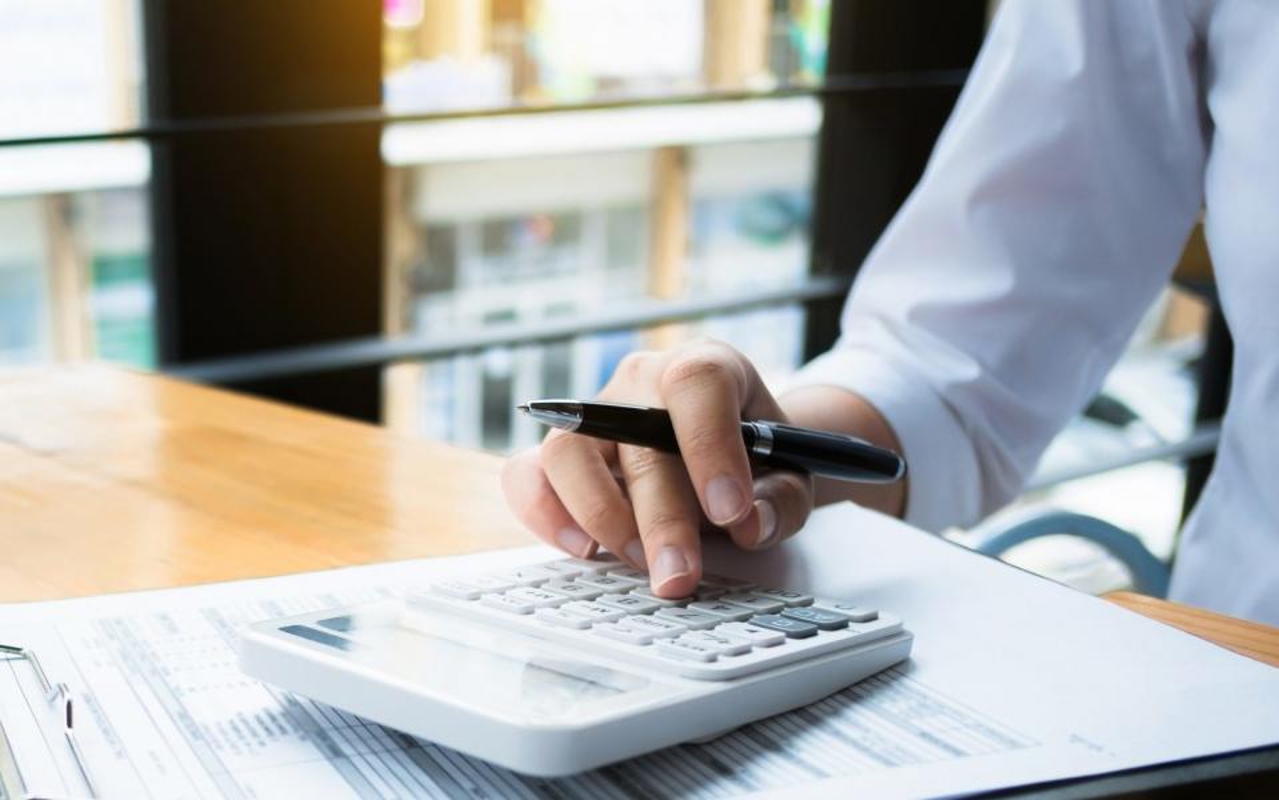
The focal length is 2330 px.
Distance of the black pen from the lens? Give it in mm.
745 mm
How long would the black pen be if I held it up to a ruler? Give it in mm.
125 mm
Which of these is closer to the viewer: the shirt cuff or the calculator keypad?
the calculator keypad
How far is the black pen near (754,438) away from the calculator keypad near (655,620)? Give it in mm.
115 mm
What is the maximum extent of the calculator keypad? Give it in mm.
135 mm
